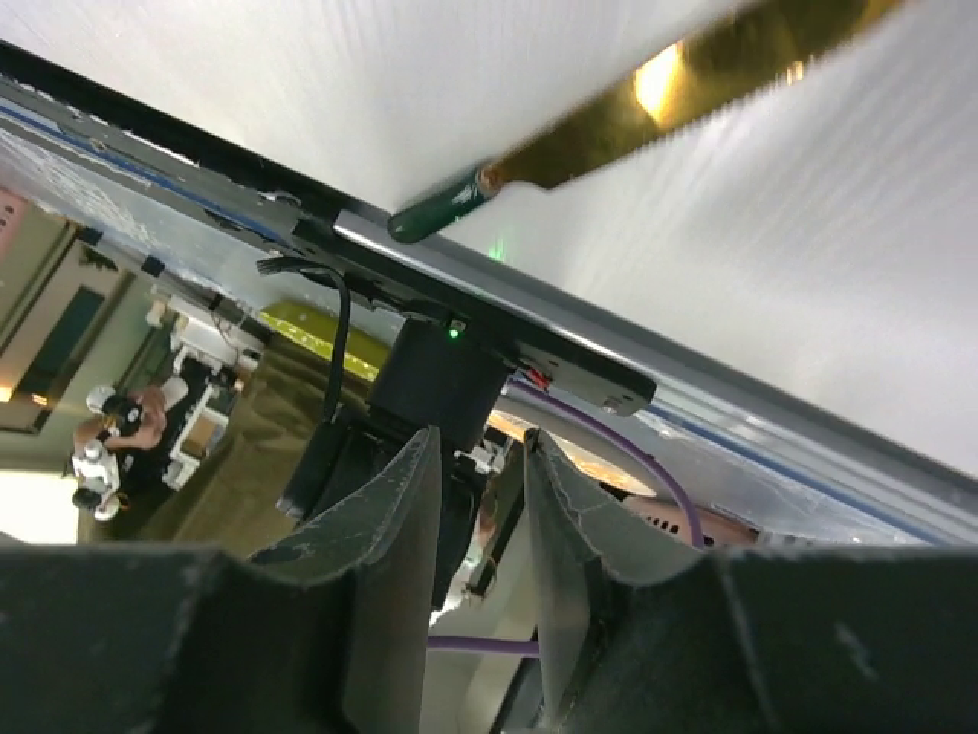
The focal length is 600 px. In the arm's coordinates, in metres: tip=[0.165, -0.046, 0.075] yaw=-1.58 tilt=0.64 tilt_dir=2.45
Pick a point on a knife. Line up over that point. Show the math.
Knife: pixel (761, 46)
Going straight down, the gripper lands at: (586, 212)
Gap right in the image ≈ 0.015 m
Gap up in the image ≈ 0.073 m
Image right, in the arm's axes = (cos(yaw), sin(yaw)) = (cos(-1.58), sin(-1.58)) = (-0.009, -1.000)
Image up, in the arm's axes = (-sin(yaw), cos(yaw)) = (1.000, -0.009)
Move = gap right * image right + gap up * image up = 0.015 * (-0.009, -1.000) + 0.073 * (1.000, -0.009) = (0.073, -0.016) m
New position = tip + move = (0.165, -0.046) + (0.073, -0.016) = (0.238, -0.062) m
Distance to move = sqrt(0.073^2 + (-0.016)^2) = 0.075 m
Lined up before the move (within 0.02 m)? 0.075 >= 0.02, so no
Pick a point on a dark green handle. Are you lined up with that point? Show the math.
Dark green handle: pixel (460, 198)
Going straight down, the gripper lands at: (586, 212)
Gap right in the image ≈ -0.036 m
Gap up in the image ≈ -0.010 m (measured parallel to the ground, though from here the point appears above the landing spot)
Image right, in the arm's axes = (cos(yaw), sin(yaw)) = (cos(-1.58), sin(-1.58)) = (-0.009, -1.000)
Image up, in the arm's axes = (-sin(yaw), cos(yaw)) = (1.000, -0.009)
Move = gap right * image right + gap up * image up = -0.036 * (-0.009, -1.000) + (-0.010) * (1.000, -0.009) = (-0.010, 0.036) m
New position = tip + move = (0.165, -0.046) + (-0.010, 0.036) = (0.155, -0.010) m
Distance to move = sqrt((-0.010)^2 + 0.036^2) = 0.037 m
Lined up (within 0.02 m)? 0.037 >= 0.02, so no
